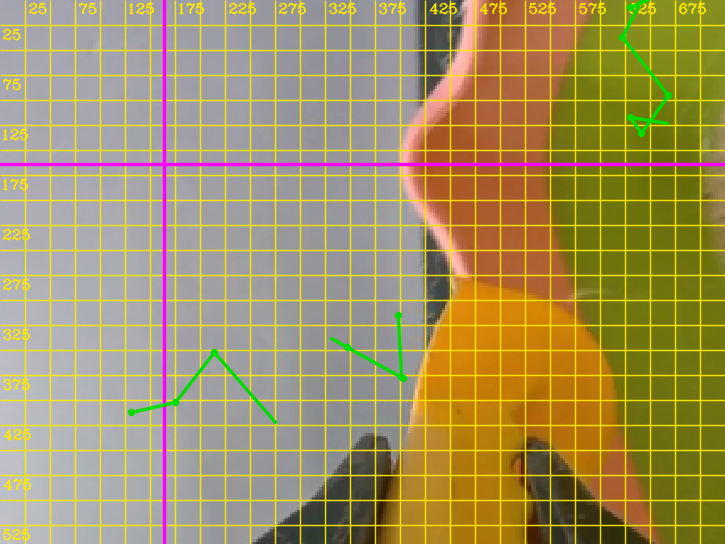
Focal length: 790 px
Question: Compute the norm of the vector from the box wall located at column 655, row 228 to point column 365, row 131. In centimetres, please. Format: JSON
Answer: {"value_cm": 47.1}

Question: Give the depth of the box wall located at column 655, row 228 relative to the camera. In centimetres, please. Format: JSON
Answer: {"value_cm": 36.7}

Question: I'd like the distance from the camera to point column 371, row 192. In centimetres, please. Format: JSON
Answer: {"value_cm": 81.8}

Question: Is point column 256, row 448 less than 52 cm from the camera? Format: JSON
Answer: {"value": false}

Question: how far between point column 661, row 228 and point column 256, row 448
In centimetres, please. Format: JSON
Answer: {"value_cm": 58.1}

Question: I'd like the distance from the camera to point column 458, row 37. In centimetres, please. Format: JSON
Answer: {"value_cm": 66.1}

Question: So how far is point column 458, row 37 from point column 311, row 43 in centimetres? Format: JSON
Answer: {"value_cm": 16.8}

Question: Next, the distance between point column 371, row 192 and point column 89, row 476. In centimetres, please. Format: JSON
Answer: {"value_cm": 39.9}

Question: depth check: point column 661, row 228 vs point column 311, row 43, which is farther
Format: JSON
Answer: {"value": "point column 311, row 43"}

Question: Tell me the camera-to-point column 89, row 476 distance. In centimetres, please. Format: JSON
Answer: {"value_cm": 80.8}

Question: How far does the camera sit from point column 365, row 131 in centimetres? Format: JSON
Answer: {"value_cm": 80.3}

